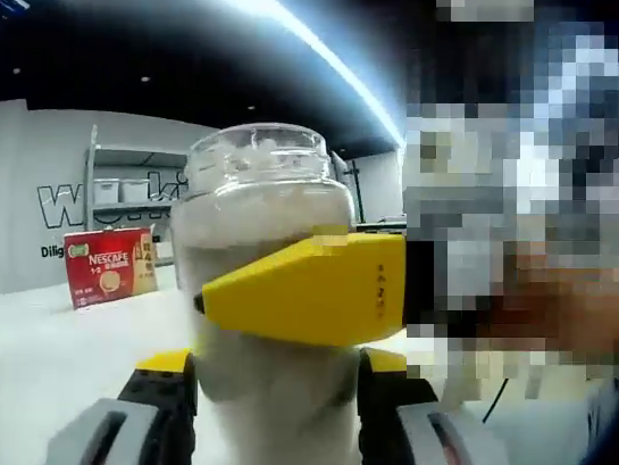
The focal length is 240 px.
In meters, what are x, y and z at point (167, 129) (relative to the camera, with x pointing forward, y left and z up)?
(2.633, 1.882, 1.439)

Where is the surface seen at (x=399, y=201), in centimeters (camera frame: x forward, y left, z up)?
(465.5, -184.0, 63.0)

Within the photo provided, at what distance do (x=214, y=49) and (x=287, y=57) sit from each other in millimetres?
820

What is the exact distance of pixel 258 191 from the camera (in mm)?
75

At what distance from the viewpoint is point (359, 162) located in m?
5.219

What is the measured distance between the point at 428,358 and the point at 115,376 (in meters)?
0.321

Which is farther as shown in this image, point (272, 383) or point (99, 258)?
point (99, 258)

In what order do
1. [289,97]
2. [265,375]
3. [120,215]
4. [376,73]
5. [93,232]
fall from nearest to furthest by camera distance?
[265,375] → [93,232] → [120,215] → [376,73] → [289,97]

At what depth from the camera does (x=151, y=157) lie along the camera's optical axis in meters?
2.121

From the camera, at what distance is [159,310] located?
0.379m

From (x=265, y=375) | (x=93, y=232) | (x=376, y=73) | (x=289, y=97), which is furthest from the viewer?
(x=289, y=97)

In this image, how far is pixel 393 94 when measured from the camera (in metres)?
3.061

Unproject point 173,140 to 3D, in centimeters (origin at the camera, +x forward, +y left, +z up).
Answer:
(271.7, 181.4, 128.1)

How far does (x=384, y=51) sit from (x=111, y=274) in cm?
308.0

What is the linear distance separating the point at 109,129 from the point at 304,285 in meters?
3.226

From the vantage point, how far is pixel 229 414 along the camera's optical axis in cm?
7.6

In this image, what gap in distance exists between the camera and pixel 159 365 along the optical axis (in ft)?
0.241

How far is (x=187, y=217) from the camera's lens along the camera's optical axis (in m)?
0.078

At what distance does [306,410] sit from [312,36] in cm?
241.2

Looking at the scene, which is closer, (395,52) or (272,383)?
(272,383)

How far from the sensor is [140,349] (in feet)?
0.729

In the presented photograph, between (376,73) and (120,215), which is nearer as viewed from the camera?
(120,215)

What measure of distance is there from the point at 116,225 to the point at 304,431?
2.888 meters
